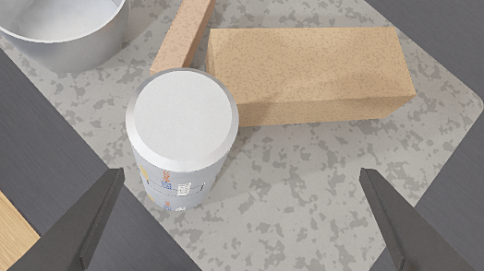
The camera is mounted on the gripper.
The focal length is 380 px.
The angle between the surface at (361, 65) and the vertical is 90 degrees.
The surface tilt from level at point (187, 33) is 0 degrees.
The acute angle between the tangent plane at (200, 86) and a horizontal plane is 0 degrees.
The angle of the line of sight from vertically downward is 21 degrees.
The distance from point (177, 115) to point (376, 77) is 7.4 inches.
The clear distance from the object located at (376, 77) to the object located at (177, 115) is 0.8 inches.
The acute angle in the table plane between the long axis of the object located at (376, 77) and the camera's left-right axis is 7 degrees.
